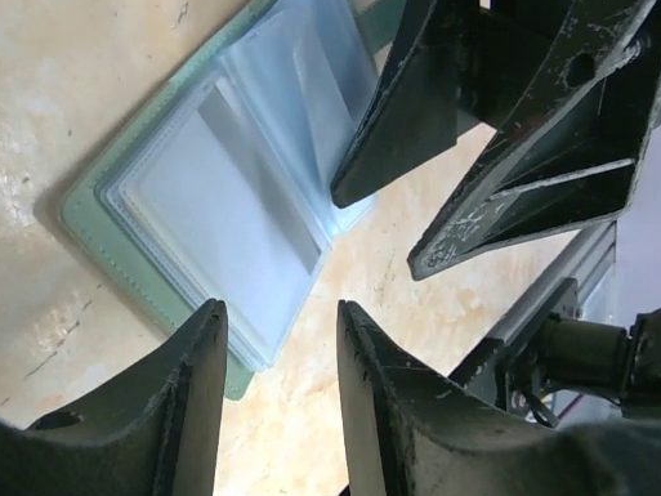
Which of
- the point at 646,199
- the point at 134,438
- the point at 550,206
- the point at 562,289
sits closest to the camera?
the point at 134,438

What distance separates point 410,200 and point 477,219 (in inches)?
4.96

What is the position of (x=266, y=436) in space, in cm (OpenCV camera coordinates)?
(-2.7, 7.9, 23.3)

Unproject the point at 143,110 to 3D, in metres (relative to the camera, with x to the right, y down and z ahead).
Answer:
(-0.057, -0.042, 0.164)

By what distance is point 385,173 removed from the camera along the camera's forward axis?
23.2cm

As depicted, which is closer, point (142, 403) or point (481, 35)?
point (142, 403)

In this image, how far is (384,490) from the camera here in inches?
3.17

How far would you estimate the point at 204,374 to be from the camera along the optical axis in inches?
3.96

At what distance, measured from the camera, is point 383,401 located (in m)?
0.085

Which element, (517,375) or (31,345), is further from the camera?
(517,375)

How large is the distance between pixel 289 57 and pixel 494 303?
28.9 centimetres

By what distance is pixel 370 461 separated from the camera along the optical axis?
0.303 ft

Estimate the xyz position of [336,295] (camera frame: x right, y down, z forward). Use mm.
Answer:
(2, 22, 264)

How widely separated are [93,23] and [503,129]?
12.5 centimetres

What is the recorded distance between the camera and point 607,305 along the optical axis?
755mm

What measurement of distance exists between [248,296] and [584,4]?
0.136 meters

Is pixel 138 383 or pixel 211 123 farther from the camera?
pixel 211 123

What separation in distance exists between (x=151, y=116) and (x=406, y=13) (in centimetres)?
10.5

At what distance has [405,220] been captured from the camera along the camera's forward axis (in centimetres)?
30.9

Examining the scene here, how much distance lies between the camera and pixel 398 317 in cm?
31.5

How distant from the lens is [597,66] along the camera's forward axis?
15.7cm

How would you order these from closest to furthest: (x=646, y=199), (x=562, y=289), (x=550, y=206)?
1. (x=550, y=206)
2. (x=562, y=289)
3. (x=646, y=199)

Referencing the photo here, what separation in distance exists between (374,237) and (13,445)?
254 millimetres
